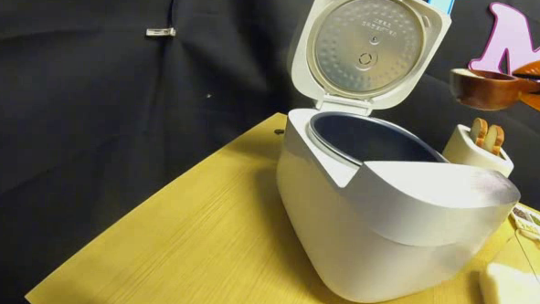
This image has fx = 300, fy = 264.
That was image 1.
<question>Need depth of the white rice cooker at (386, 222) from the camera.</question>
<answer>0.212 metres</answer>
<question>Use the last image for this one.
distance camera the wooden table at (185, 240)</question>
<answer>0.352 metres</answer>
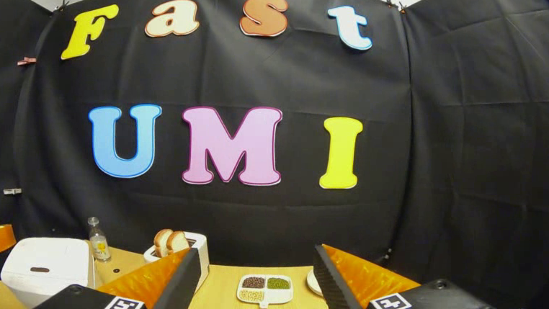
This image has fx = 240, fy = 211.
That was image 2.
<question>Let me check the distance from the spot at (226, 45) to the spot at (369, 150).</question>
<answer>0.719 metres</answer>
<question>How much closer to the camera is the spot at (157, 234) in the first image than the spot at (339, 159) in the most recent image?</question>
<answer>0.492 metres</answer>
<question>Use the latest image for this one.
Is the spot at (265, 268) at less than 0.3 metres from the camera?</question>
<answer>no</answer>
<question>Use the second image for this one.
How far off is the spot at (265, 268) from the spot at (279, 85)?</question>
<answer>0.729 metres</answer>
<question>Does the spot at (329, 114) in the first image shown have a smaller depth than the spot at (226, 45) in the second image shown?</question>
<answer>yes</answer>
